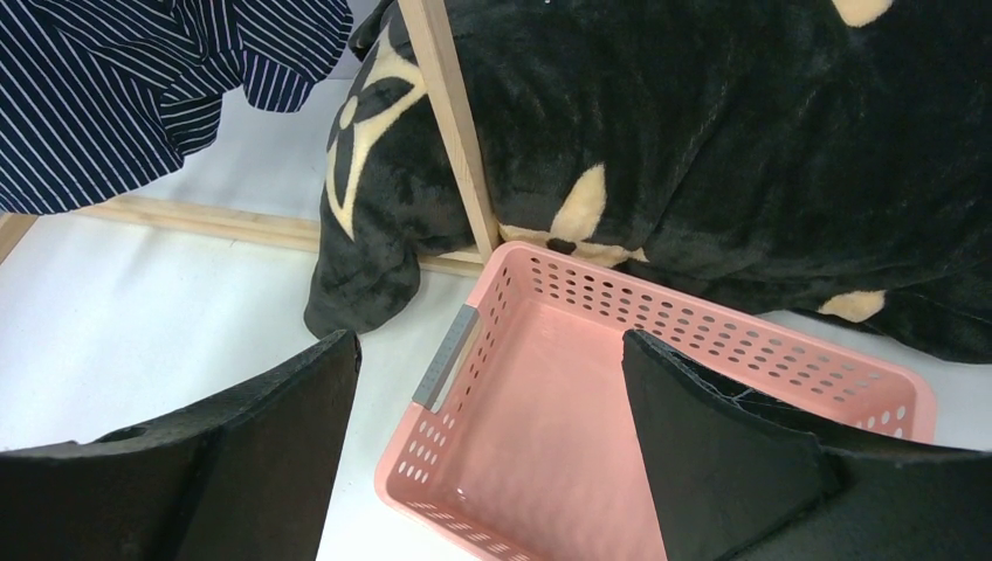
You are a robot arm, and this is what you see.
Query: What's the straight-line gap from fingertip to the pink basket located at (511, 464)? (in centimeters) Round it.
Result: 28 cm.
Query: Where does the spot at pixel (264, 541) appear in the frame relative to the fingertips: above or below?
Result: Below.
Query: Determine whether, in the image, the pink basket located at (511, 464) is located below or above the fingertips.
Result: Below.
